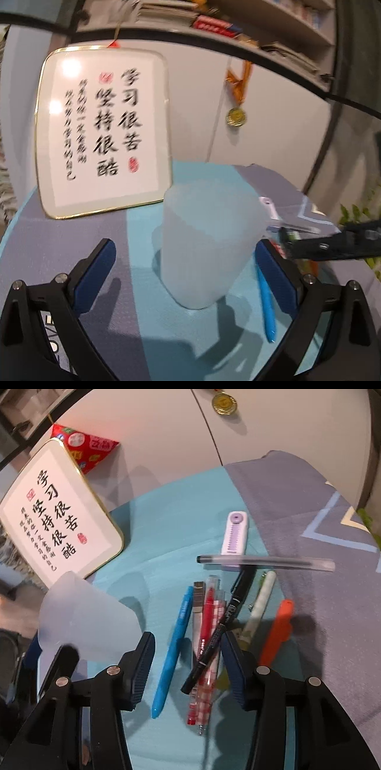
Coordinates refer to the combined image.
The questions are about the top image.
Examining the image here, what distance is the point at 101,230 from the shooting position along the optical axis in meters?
0.196

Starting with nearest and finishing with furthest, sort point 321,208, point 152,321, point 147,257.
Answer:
1. point 152,321
2. point 147,257
3. point 321,208

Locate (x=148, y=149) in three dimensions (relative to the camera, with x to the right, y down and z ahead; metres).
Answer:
(-0.059, -0.058, 0.244)

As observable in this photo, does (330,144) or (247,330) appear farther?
(330,144)

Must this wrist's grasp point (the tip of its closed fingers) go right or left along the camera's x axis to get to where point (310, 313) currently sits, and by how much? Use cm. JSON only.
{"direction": "right", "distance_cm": 4.9}

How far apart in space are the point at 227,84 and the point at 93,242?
542mm

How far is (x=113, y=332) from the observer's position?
0.102 meters

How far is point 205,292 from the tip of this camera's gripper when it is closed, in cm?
4.4

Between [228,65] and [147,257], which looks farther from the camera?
[228,65]

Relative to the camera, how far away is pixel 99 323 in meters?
0.106

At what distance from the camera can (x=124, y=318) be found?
0.118m

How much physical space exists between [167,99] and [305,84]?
64.8 centimetres

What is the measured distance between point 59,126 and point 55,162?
46 mm

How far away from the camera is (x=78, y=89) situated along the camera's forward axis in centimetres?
17.6

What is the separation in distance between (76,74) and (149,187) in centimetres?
19.9

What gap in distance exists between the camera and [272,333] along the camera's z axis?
11.7cm

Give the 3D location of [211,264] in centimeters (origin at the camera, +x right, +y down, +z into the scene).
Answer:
(1.3, 4.3, 9.9)

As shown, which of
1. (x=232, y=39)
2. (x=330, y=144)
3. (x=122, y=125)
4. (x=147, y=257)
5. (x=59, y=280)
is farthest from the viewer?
(x=330, y=144)

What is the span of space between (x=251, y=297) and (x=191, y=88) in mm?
525

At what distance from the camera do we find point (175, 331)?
117 millimetres

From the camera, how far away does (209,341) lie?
112 millimetres

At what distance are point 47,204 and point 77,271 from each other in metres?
0.165

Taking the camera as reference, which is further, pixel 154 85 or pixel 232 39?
pixel 232 39

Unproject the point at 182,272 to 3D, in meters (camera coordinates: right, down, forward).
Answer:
(-0.005, 0.056, 0.114)

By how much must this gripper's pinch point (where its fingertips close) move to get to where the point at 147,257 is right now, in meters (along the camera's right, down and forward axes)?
(-0.045, 0.036, 0.051)

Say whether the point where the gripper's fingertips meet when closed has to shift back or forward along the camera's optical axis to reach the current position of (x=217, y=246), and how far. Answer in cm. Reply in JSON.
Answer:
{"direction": "back", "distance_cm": 3.9}

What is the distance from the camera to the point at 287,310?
0.063 metres
